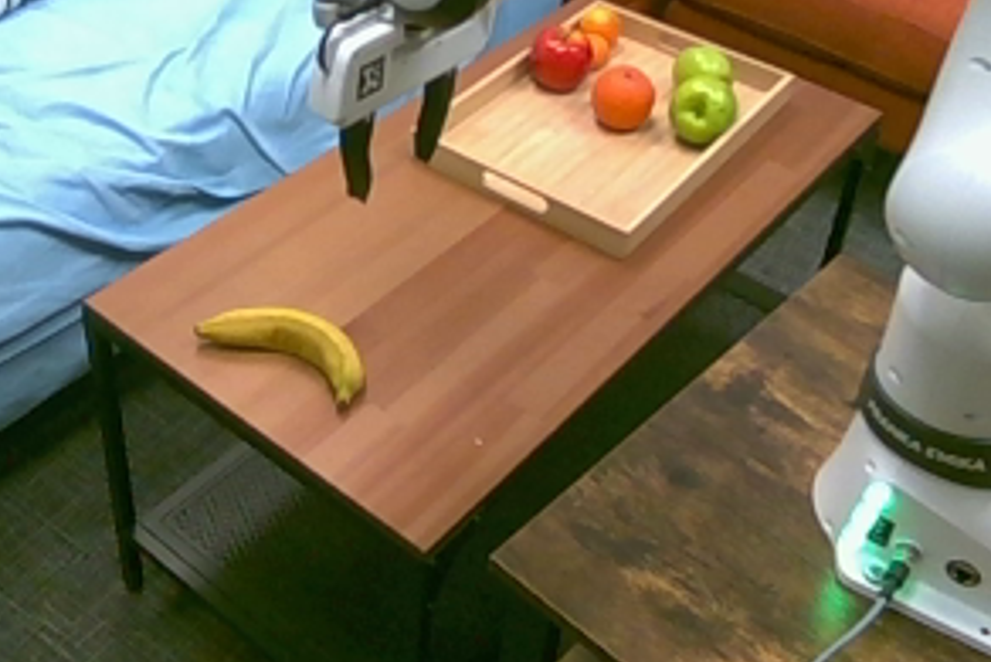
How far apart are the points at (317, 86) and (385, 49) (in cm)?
6.2
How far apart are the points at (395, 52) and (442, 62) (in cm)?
7.1
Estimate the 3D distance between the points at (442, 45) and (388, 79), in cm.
7.0
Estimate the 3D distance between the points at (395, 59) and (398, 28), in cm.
2.9
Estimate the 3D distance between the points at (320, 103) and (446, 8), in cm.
18.6
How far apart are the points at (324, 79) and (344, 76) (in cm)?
2.1
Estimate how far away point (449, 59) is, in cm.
114.8
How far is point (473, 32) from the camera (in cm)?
116.1
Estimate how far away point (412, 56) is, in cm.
110.2
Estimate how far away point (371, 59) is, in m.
1.064
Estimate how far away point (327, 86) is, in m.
1.055
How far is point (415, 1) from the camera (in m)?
0.917
